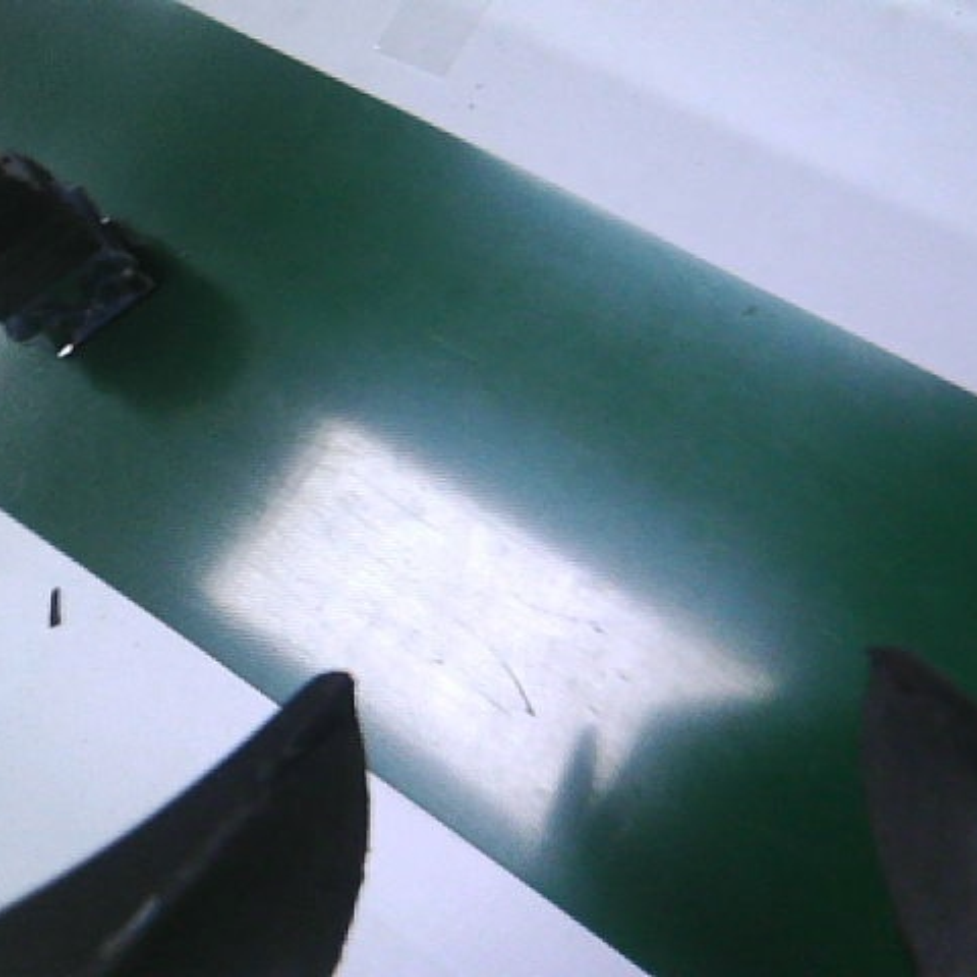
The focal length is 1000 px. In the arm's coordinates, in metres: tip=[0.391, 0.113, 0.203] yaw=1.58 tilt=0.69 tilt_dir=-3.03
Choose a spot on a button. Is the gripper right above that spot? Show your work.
Button: pixel (29, 253)
Spot straight below the gripper: (671, 773)
Offset right in the image ≈ -0.151 m
Offset up in the image ≈ 0.124 m
Image right, in the arm's axes = (cos(yaw), sin(yaw)) = (cos(1.58), sin(1.58)) = (-0.009, 1.000)
Image up, in the arm's axes = (-sin(yaw), cos(yaw)) = (-1.000, -0.009)
Move = offset right * image right + offset up * image up = -0.151 * (-0.009, 1.000) + 0.124 * (-1.000, -0.009) = (-0.123, -0.152) m
Goal = tip + move = (0.391, 0.113) + (-0.123, -0.152) = (0.268, -0.039) m
Distance to move = sqrt((-0.123)^2 + (-0.152)^2) = 0.196 m
Lined up (within 0.02 m)? 0.196 >= 0.02, so no
